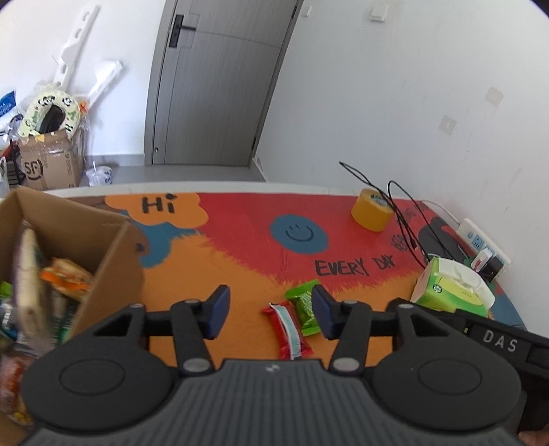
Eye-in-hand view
Q1. Please tell me the depth of the crinkly green packet seen at x=304, y=308 as seen from the camera. Report lengths in inches. Round it. Number only.
A1. 10

Q2. Distance from camera to the glossy red packet seen at x=287, y=328 minus distance to the cardboard box seen at x=113, y=254: what is it in inches? Round it. Number only.
A2. 3

Q3. What's the distance from my viewpoint to point x=347, y=384 in inches? Round it. Number only.
A3. 2

Q4. Where along the depth axis is the printed bench seen at x=240, y=240, counting from the camera in inches? Round it. Number only.
A4. 14

Q5. Figure out whether point x=205, y=311 or point x=396, y=295 is nearer the camera.
A5. point x=205, y=311

Q6. Where along the depth axis is point x=370, y=137, counting from the camera in inches? Round it. Number only.
A6. 37

